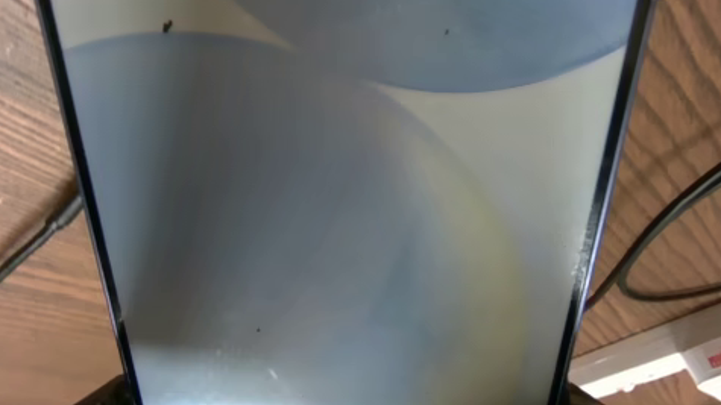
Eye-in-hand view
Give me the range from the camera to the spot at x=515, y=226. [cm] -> Around 6.7 cm.
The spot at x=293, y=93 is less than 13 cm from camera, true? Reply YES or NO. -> YES
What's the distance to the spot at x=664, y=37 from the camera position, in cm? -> The spot at x=664, y=37 sits about 16.6 cm away.
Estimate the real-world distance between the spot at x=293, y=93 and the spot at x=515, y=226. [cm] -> Somewhere around 3.4 cm.
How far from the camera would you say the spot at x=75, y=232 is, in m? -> The spot at x=75, y=232 sits about 0.195 m away.
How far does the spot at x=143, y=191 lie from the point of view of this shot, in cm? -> Depth: 6.7 cm.
